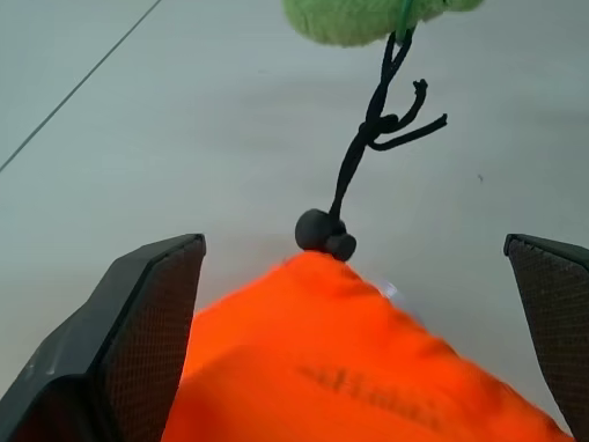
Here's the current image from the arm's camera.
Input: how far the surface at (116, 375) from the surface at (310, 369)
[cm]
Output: 6.6
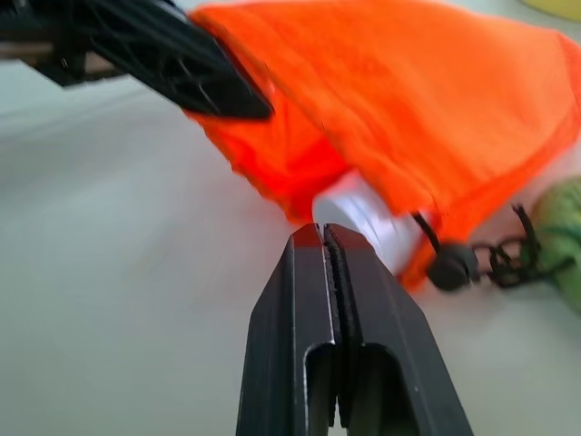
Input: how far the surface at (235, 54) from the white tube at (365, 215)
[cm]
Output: 6.9
